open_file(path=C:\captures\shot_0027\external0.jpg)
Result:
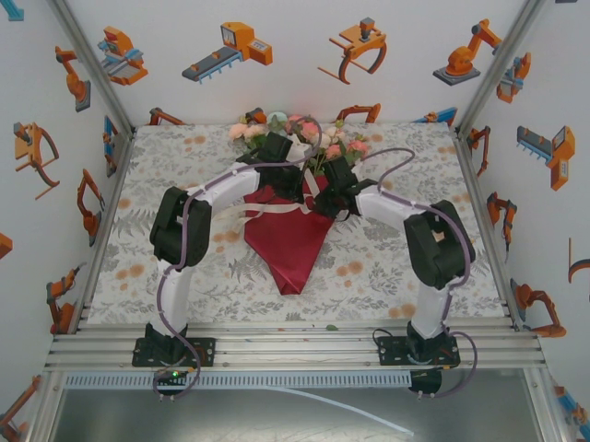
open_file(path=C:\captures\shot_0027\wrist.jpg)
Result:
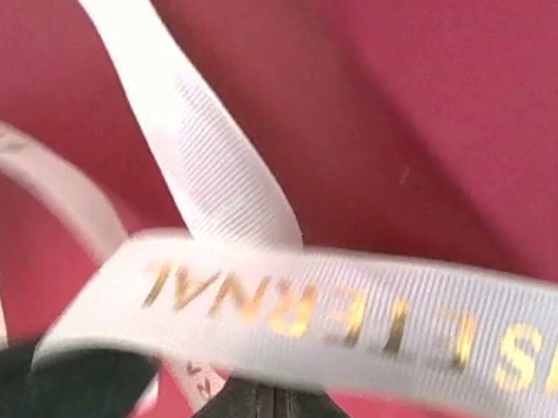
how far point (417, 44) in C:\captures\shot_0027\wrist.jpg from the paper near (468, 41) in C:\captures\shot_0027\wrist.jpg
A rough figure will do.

1 cm

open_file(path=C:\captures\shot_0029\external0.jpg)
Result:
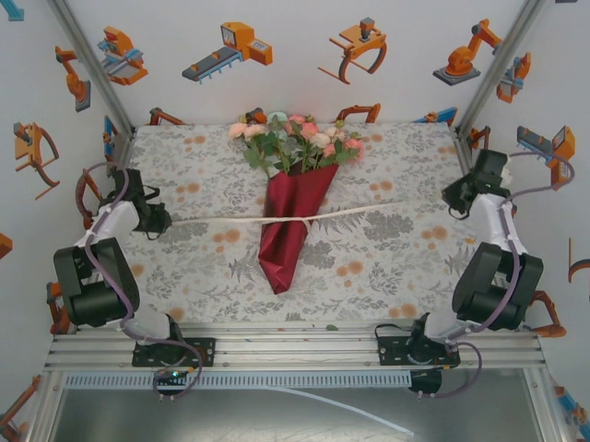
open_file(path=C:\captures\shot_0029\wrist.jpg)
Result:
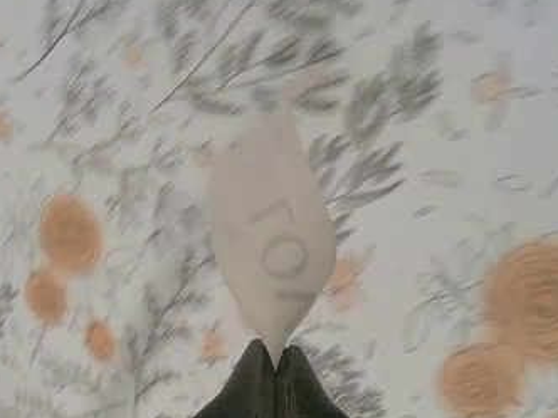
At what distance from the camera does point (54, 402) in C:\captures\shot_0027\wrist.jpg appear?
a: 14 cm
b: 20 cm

a

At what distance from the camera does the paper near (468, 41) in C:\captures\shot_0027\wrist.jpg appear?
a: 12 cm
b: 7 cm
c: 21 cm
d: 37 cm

a

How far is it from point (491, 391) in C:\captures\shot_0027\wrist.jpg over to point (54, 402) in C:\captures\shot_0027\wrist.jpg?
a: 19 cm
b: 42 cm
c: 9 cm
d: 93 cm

c

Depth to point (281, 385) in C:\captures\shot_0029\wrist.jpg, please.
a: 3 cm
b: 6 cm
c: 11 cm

c

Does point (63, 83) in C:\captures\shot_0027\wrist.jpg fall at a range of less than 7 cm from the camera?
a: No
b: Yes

a

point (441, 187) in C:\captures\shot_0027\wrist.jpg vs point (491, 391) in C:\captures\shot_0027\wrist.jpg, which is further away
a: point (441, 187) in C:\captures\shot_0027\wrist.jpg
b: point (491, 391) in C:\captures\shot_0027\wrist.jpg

a

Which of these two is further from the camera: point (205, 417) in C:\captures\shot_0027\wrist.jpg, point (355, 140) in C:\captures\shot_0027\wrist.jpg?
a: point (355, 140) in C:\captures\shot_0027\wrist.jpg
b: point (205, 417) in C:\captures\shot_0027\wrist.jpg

a

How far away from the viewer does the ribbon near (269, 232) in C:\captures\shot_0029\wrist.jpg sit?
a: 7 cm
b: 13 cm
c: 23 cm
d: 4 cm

b

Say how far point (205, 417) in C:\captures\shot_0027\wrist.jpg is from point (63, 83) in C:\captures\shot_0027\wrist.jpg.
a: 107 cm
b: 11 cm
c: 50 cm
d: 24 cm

b

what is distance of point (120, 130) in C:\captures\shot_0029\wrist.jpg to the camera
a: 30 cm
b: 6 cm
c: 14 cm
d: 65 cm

a

